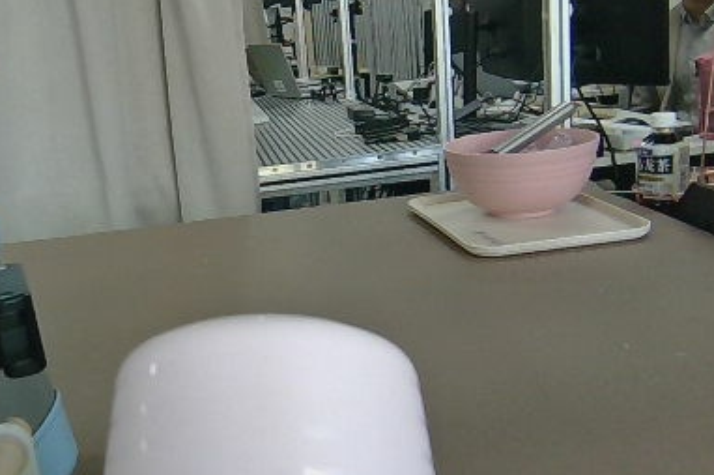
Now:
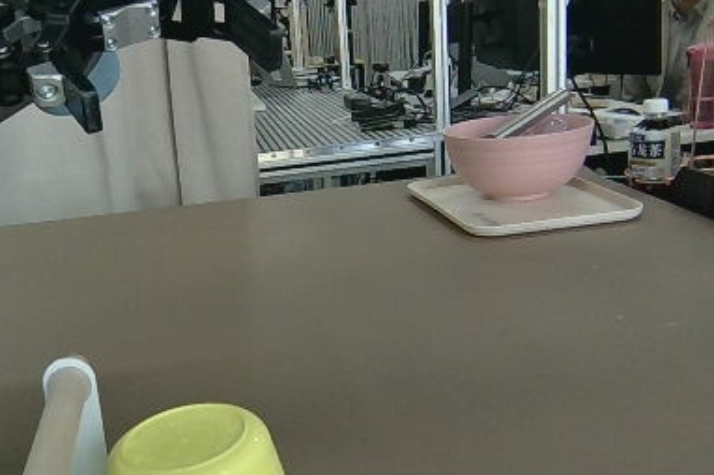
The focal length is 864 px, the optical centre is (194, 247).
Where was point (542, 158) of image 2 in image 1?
[546, 174]
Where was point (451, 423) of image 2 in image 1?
[446, 464]
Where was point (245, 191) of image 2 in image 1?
[246, 207]
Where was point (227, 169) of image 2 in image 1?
[226, 184]
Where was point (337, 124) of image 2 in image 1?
[340, 136]
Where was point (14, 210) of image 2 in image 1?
[11, 226]
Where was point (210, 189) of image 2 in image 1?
[210, 205]
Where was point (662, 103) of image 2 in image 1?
[670, 116]
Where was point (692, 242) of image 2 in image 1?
[702, 262]
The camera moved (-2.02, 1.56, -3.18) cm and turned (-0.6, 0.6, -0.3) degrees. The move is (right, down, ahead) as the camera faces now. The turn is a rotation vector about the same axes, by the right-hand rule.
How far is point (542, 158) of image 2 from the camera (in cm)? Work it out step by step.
In image 1: (546, 174)
Lens distortion: small
Without the rotation = (546, 174) rotated by (0.6, -0.6, 0.3) degrees = (536, 167)
Parallax in y = 167 − 158 = 9 px, too small to triangulate
Depth by eye ≈ 112.0 cm
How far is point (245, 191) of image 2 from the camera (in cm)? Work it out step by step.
In image 1: (246, 207)
Lens distortion: small
Without the rotation = (246, 207) rotated by (0.6, -0.6, 0.3) degrees = (237, 198)
Parallax in x = 237 − 245 = -8 px, too small to triangulate
Depth by eye ≈ 195.0 cm
